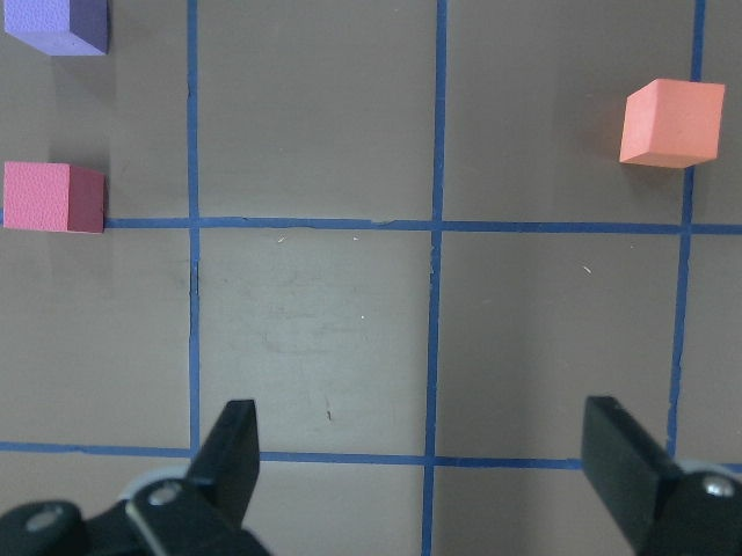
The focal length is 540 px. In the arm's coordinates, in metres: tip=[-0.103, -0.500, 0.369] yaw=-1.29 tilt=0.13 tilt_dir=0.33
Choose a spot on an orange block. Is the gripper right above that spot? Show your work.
Orange block: pixel (674, 116)
Going straight down, the gripper lands at: (404, 286)
Offset right in the image ≈ 0.225 m
Offset up in the image ≈ 0.146 m
Image right, in the arm's axes = (cos(yaw), sin(yaw)) = (cos(-1.29), sin(-1.29)) = (0.277, -0.961)
Image up, in the arm's axes = (-sin(yaw), cos(yaw)) = (0.961, 0.277)
Move = offset right · image right + offset up · image up = 0.225 · (0.277, -0.961) + 0.146 · (0.961, 0.277) = (0.203, -0.176) m
Goal = tip + move = (-0.103, -0.500) + (0.203, -0.176) = (0.100, -0.676) m
Length of the move = √(0.203² + (-0.176)²) = 0.269 m
Lined up (within 0.02 m)? 0.269 ≥ 0.02, so no
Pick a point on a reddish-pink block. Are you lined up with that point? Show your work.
Reddish-pink block: pixel (50, 197)
Going straight down, the gripper lands at: (404, 286)
Offset right in the image ≈ -0.309 m
Offset up in the image ≈ 0.087 m
Image right, in the arm's axes = (cos(yaw), sin(yaw)) = (cos(-1.29), sin(-1.29)) = (0.277, -0.961)
Image up, in the arm's axes = (-sin(yaw), cos(yaw)) = (0.961, 0.277)
Move = offset right · image right + offset up · image up = -0.309 · (0.277, -0.961) + 0.087 · (0.961, 0.277) = (-0.002, 0.321) m
Goal = tip + move = (-0.103, -0.500) + (-0.002, 0.321) = (-0.105, -0.179) m
Length of the move = √((-0.002)² + 0.321²) = 0.321 m
Lined up (within 0.02 m)? 0.321 ≥ 0.02, so no
